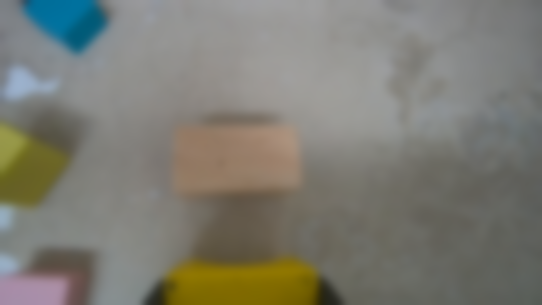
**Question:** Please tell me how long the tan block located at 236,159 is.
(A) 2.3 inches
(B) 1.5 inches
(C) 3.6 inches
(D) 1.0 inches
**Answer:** (A)

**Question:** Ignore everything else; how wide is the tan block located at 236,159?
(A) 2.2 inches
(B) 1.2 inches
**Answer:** (B)

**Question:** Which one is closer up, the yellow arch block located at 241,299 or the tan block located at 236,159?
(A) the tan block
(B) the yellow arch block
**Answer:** (B)

